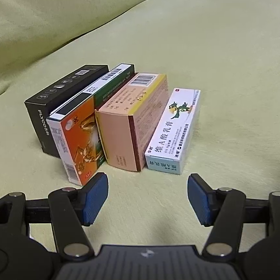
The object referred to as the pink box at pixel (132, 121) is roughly 12cm long.
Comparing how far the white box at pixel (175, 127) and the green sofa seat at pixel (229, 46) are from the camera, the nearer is the white box.
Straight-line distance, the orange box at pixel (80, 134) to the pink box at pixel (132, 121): 6cm.
